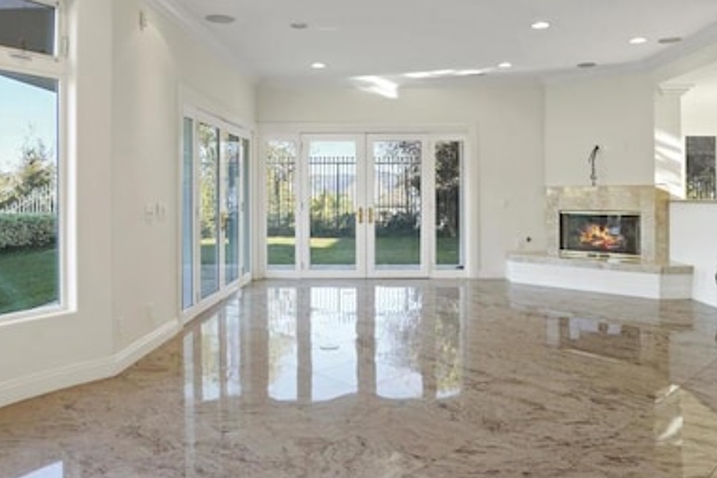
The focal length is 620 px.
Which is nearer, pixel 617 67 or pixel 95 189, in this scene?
pixel 95 189

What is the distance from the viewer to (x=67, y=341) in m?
4.18

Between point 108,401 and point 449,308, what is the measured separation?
3.72m

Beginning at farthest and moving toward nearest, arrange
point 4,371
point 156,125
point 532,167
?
point 532,167, point 156,125, point 4,371

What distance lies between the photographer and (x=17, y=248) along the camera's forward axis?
3.96 m

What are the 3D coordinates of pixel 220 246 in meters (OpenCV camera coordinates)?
(-1.59, 0.07, 7.29)

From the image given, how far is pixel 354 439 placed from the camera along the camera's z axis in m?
3.29

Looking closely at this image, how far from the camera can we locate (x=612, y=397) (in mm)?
3857

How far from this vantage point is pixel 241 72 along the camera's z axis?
303 inches

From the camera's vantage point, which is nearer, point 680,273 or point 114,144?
point 114,144

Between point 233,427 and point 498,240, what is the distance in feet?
19.4

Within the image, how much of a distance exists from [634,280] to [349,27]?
442cm

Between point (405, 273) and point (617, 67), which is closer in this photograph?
point (617, 67)

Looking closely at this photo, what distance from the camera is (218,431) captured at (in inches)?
135

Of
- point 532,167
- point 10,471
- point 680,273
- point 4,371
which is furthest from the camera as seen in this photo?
point 532,167

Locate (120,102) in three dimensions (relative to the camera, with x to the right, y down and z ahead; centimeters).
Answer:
(-170, -98, 440)

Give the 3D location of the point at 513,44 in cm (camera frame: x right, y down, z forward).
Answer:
(165, -208, 636)

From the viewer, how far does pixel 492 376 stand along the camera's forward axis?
4303 mm

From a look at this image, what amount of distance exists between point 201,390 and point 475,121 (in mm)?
5790

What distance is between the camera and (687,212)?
703 cm

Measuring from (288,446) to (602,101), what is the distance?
254 inches

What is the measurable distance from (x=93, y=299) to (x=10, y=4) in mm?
1955

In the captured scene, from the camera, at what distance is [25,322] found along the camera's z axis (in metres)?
3.94
